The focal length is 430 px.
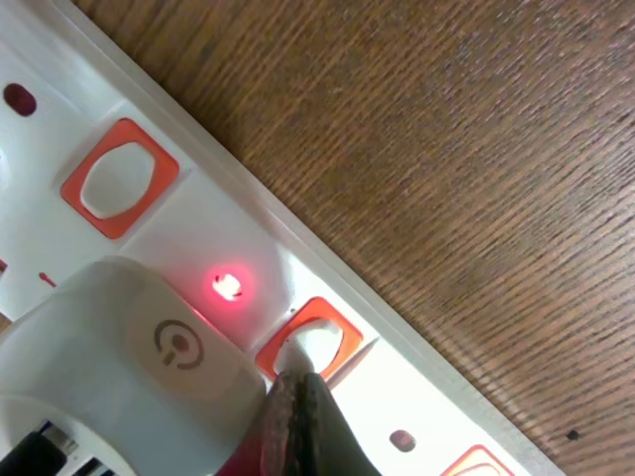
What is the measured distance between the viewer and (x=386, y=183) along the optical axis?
10.3 cm

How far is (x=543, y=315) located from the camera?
11.0 centimetres

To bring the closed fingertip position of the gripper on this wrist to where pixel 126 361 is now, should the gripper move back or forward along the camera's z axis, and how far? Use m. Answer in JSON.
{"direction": "back", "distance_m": 0.027}

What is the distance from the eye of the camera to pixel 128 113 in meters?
0.08

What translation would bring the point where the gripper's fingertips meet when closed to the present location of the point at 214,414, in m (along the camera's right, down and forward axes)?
(-0.014, -0.004, -0.022)

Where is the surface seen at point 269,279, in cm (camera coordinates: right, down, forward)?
(-1.0, 0.9, 9.3)

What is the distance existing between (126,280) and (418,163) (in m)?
0.07

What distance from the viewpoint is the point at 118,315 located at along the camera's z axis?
7.1 centimetres

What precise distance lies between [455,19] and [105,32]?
7.9 centimetres

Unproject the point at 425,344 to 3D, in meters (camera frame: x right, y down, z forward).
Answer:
(0.028, 0.028, 0.113)

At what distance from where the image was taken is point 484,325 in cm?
11.4

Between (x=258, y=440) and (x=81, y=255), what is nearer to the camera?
(x=258, y=440)

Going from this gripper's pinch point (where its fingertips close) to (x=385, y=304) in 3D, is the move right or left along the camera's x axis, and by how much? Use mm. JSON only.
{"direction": "right", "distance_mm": 21}

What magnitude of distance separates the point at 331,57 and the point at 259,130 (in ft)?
0.08

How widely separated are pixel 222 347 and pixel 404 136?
60 millimetres

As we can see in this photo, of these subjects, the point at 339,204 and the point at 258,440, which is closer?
the point at 258,440

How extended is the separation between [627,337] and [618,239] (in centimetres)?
2.7

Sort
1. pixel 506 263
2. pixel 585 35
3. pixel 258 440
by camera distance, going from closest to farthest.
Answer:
pixel 258 440, pixel 585 35, pixel 506 263

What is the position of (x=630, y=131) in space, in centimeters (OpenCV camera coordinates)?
(6.5, -2.2, 9.0)

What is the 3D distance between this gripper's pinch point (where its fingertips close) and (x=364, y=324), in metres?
0.02

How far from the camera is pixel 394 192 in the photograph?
0.340 ft

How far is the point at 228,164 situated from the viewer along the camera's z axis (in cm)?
9.8

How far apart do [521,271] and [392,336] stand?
36 millimetres

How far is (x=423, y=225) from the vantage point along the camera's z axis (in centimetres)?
10.6

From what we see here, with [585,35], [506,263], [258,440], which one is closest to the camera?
[258,440]

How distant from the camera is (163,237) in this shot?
9.0cm
